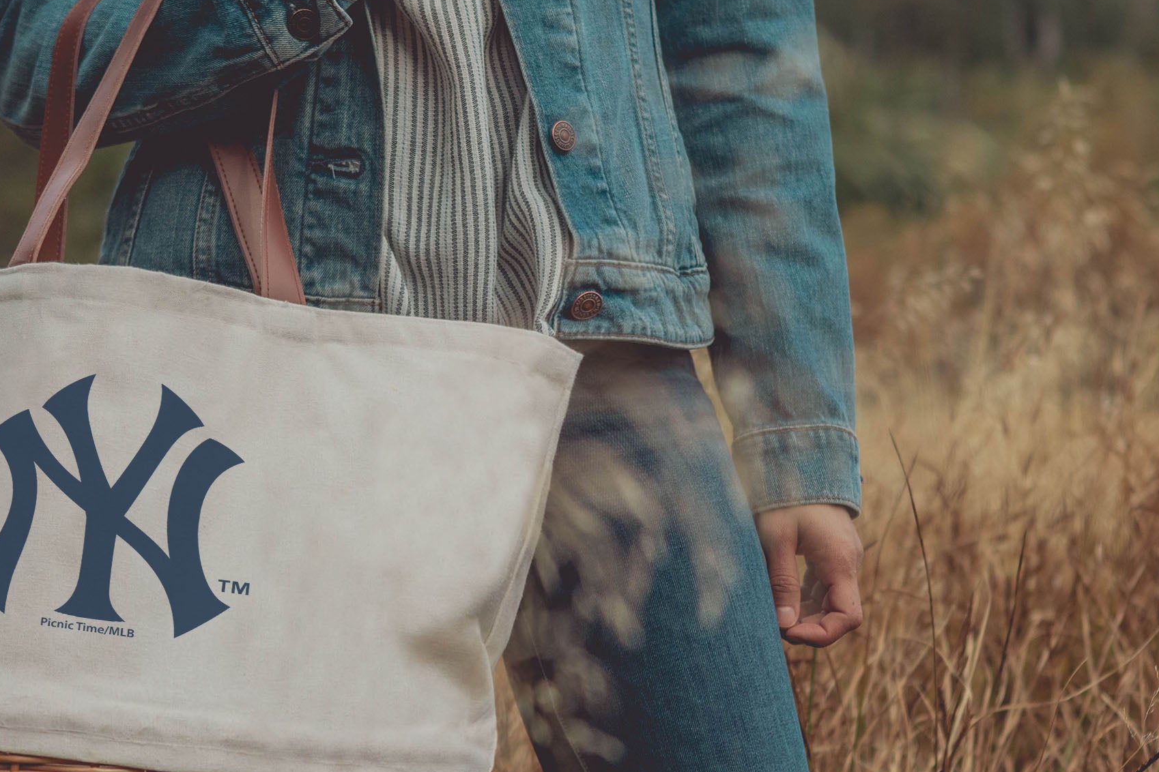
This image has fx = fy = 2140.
If you stretched a string from the new york yankees logo at 110,509 straight to the brown leather handle at 88,129, how long would it be? Reply in plain English. -> I'd say 22.5 centimeters.
Compute the depth of the cream canvas tote bag at 132,571 in camera coordinates. Reply in plain English. -> The depth is 109.9 centimeters.
